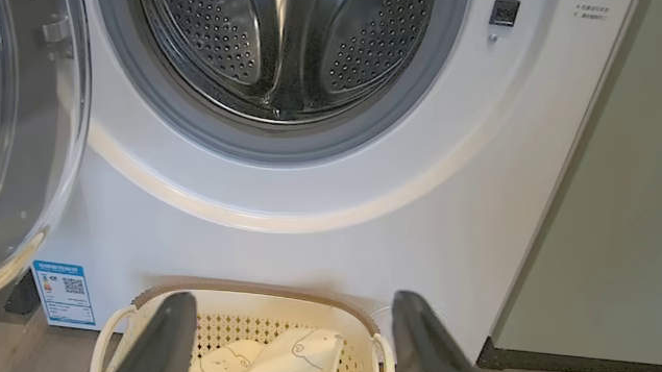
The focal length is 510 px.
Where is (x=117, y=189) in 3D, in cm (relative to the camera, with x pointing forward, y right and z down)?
(56.1, -24.0, 0.4)

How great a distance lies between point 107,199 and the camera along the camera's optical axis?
22.43 inches

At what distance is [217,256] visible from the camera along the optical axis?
611mm

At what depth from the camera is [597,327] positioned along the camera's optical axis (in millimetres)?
651

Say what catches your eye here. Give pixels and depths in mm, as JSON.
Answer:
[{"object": "blue QR sticker", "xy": [65, 292], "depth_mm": 649}, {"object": "washing machine", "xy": [340, 211], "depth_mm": 584}]

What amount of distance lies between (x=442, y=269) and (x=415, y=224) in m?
0.074

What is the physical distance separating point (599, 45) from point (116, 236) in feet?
1.776

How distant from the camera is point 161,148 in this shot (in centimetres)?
55.5

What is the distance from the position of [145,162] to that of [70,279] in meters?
0.213

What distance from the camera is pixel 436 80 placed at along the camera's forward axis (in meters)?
0.511

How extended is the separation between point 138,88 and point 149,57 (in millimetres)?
38

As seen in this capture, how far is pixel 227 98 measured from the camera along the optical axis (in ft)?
1.862

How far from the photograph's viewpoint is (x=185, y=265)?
2.025 ft

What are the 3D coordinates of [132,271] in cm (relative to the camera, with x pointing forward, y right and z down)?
(62.5, -25.1, 10.9)

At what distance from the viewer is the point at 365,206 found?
578 millimetres

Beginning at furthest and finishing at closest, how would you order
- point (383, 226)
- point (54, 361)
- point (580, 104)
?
1. point (54, 361)
2. point (383, 226)
3. point (580, 104)

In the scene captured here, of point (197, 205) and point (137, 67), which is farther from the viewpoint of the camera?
point (197, 205)

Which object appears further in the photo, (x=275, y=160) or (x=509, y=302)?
(x=509, y=302)
